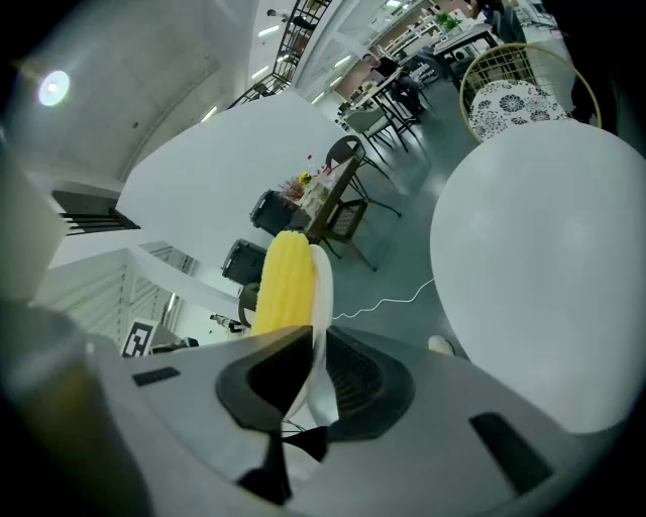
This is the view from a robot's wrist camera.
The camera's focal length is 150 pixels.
Operator: Depth-wise, the plate at x=323, y=293 or the point at x=406, y=156: which comes first? Tell me briefly.
Robot: Looks like the plate at x=323, y=293.
Operator: At what distance from the camera does the point at x=231, y=239 appear? Report lengths in m. Tell me briefly.
Robot: The depth is 2.37 m.
Operator: I'm wondering how far the plate at x=323, y=293 is from the point at x=444, y=272. Report lengths in m. Tell me briefly.
Robot: Looks like 0.23 m.
